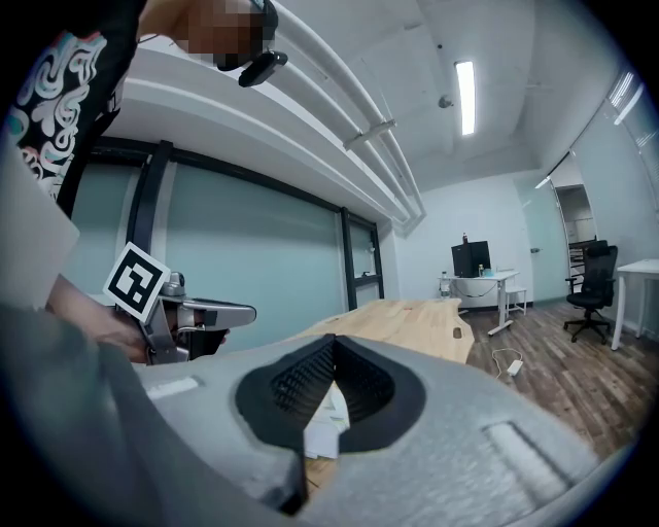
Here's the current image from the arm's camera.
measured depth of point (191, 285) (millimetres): 674
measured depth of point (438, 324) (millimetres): 639
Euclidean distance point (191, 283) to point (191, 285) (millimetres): 11
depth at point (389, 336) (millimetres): 621
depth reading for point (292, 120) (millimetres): 798
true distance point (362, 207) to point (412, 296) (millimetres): 2279
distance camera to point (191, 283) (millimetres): 675
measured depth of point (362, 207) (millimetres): 1829
